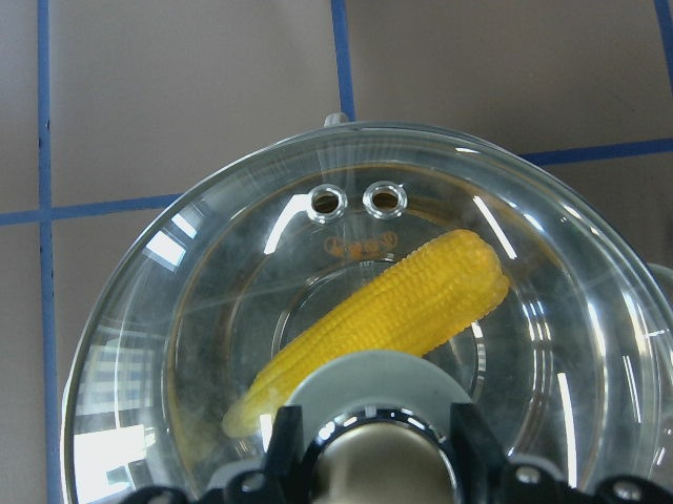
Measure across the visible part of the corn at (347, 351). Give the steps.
Physical span ≈ 16.8 cm
Edges: (227, 433), (494, 253)
Span in pixels = √((494 − 227)² + (433 − 253)²) = 322 px
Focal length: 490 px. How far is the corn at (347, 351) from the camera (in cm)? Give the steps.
Distance = focal length × physical span / span in pixels = 490 × 16.8 / 322 = 25.6 cm
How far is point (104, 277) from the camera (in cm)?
37.3
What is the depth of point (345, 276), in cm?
28.5
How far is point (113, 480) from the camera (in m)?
0.21
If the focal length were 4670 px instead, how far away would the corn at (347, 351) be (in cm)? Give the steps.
Distance = focal length × physical span / span in pixels = 4670 × 16.8 / 322 = 243.7 cm
